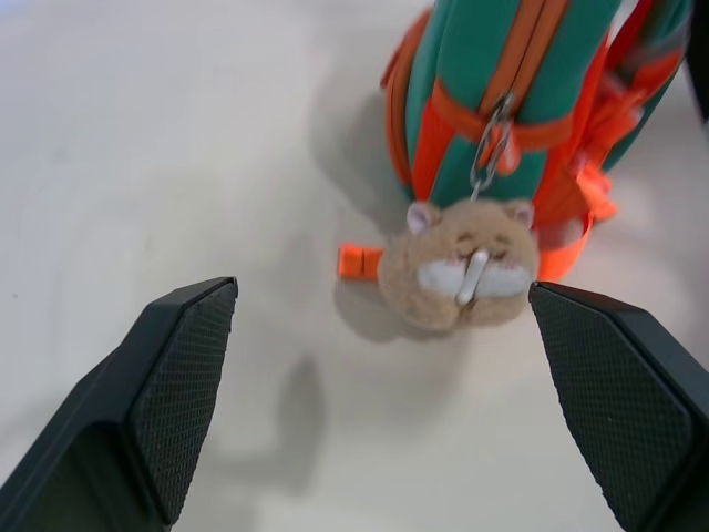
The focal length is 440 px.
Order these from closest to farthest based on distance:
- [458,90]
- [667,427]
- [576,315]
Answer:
[667,427]
[576,315]
[458,90]

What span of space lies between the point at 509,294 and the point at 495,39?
0.306ft

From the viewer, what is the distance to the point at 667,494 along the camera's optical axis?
0.061 m

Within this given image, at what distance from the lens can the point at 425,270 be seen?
0.171m

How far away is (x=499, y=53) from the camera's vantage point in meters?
0.154

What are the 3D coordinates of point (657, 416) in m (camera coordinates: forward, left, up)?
(0.063, -0.044, -0.022)

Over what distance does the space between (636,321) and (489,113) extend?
4.55 inches

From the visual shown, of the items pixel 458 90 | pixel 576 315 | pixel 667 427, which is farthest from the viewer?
pixel 458 90

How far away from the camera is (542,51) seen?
148 millimetres

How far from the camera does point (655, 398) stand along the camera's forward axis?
6.3cm

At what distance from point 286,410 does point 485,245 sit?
0.364 feet

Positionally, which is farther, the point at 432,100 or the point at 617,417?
the point at 432,100

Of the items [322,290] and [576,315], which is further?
[322,290]

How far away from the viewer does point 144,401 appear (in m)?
0.061

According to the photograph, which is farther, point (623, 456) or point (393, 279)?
point (393, 279)

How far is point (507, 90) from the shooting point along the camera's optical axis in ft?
0.526

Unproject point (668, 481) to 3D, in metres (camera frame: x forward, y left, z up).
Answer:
(0.061, -0.044, -0.030)

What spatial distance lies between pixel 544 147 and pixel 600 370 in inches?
4.80

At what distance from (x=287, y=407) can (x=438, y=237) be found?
10.0 cm

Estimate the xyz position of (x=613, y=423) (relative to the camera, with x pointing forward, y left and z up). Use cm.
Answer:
(7.2, -4.3, -2.6)

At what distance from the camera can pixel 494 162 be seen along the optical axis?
0.170m

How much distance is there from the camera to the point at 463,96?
0.167 m

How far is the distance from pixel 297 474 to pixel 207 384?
119 millimetres
